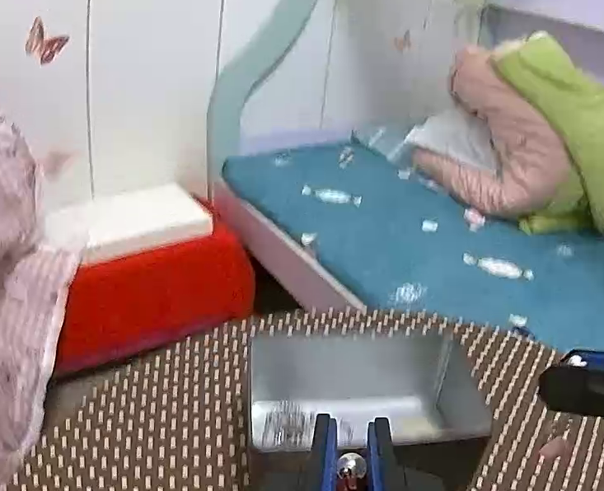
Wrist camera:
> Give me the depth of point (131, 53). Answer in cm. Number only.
132.1
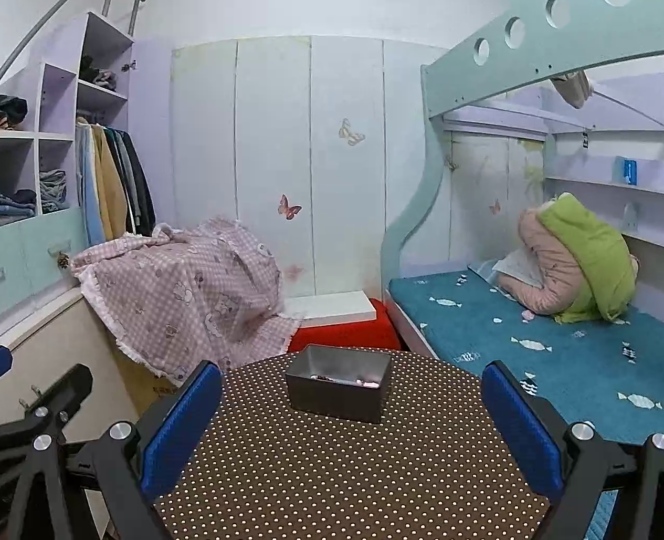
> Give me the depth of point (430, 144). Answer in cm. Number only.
163.4
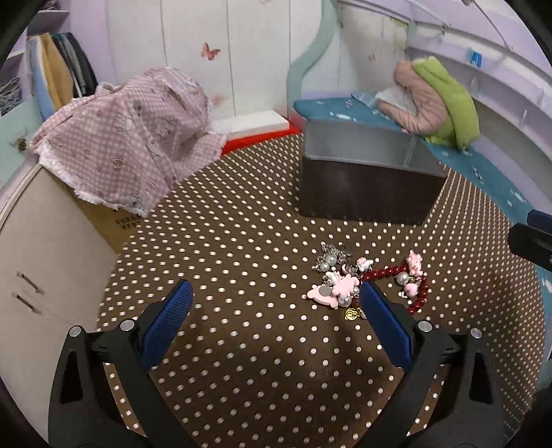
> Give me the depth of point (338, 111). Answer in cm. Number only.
118.4
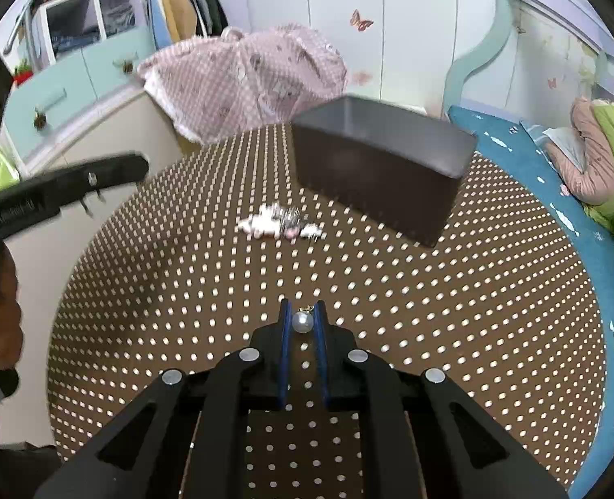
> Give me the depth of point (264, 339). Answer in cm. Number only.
8.3
